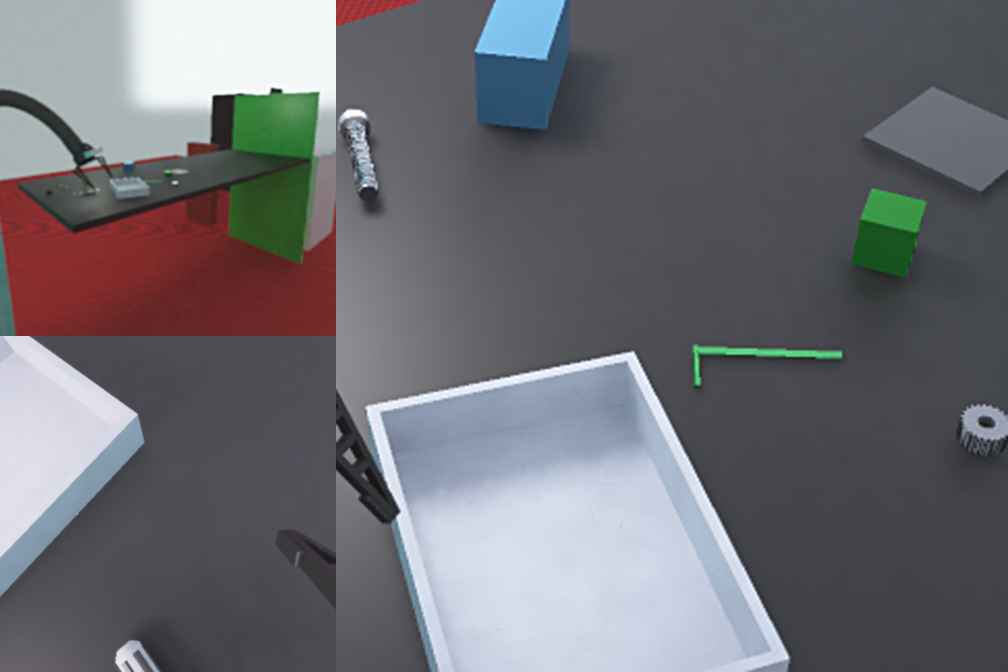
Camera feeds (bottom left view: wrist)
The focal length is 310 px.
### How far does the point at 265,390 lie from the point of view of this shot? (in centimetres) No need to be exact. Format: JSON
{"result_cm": 19}

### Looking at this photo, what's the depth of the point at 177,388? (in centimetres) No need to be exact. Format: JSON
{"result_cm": 19}

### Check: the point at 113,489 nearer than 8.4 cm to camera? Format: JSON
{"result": false}

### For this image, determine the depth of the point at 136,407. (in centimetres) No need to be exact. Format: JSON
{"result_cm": 19}

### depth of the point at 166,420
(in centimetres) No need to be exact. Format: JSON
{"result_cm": 19}

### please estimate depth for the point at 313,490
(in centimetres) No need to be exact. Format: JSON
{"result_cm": 17}

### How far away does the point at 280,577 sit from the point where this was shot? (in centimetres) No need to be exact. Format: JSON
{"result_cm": 16}

